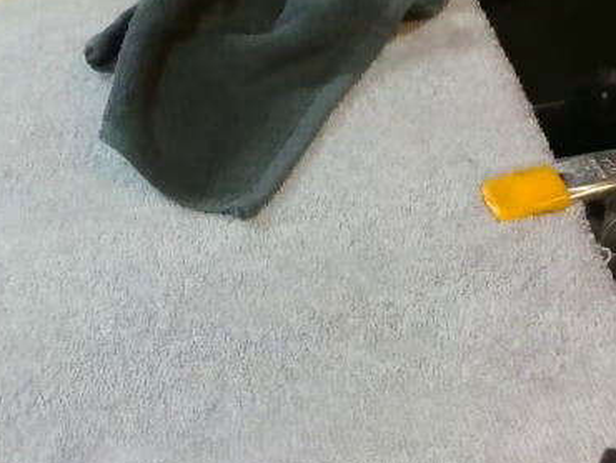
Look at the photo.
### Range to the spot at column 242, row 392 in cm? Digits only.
40.7

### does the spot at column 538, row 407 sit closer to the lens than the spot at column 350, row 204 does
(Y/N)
Y

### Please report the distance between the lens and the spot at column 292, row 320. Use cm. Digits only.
43.4

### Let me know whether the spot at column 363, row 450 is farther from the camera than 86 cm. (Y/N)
N

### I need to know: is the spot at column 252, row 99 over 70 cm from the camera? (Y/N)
N

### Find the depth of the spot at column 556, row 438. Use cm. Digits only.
37.5

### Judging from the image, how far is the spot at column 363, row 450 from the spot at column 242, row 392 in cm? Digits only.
5.8

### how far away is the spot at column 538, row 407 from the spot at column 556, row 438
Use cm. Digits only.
1.6

